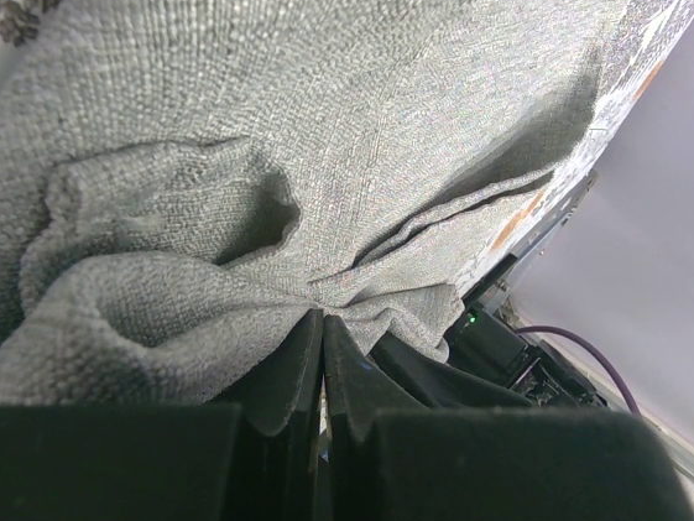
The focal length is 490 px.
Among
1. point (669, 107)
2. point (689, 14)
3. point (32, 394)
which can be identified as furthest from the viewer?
point (669, 107)

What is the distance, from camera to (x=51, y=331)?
64mm

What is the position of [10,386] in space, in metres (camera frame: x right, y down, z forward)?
(-0.044, 0.017, 0.061)

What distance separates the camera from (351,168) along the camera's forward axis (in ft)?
0.394

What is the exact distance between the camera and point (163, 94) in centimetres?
6.6

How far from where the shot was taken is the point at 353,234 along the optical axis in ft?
0.475

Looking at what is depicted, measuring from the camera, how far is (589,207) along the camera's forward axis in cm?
63.3

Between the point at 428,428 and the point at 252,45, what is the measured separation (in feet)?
0.205

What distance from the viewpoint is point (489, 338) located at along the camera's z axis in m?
0.439

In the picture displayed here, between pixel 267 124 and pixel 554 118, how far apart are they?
187 millimetres

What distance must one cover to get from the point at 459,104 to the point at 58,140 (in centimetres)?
12.2

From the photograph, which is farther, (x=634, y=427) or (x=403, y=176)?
(x=403, y=176)

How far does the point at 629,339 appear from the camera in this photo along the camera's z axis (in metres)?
0.686

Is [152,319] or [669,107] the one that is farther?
[669,107]

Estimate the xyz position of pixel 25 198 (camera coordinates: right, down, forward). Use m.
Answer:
(-0.042, -0.008, 0.061)

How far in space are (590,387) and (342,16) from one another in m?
0.415

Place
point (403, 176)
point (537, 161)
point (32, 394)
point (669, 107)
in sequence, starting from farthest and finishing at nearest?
point (669, 107) → point (537, 161) → point (403, 176) → point (32, 394)

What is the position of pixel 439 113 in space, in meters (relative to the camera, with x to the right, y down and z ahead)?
(0.028, -0.044, 0.146)

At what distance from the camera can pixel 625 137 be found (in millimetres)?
557

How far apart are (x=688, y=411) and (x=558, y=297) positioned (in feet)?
0.719

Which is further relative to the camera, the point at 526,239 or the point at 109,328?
the point at 526,239

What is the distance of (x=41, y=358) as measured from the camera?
0.063m

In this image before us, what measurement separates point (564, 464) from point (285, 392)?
0.058 m
